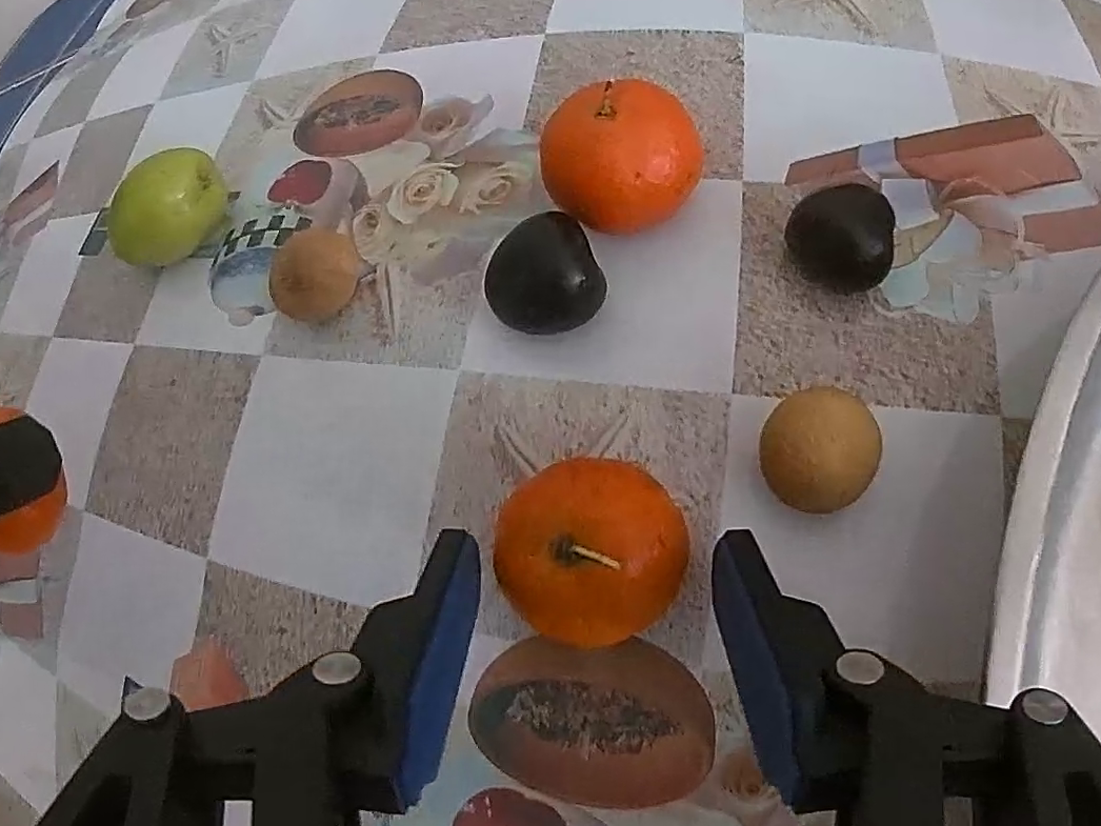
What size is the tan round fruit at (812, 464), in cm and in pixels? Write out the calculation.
Actual size ≈ 2.5 cm
Opposite edges: (794, 508), (845, 390)
Size in the image = √((845 - 794)² + (508 - 390)²) = 129 px
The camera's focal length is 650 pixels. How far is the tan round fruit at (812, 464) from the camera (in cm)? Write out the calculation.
Depth = focal length · actual size / size in the image = 650 · 2.5 / 129 = 12.6 cm
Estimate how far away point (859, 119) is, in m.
0.167
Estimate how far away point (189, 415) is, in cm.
17.3
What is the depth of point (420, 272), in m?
0.174
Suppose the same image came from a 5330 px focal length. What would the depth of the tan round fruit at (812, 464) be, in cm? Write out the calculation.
Depth = focal length · actual size / size in the image = 5330 · 2.5 / 129 = 103.3 cm
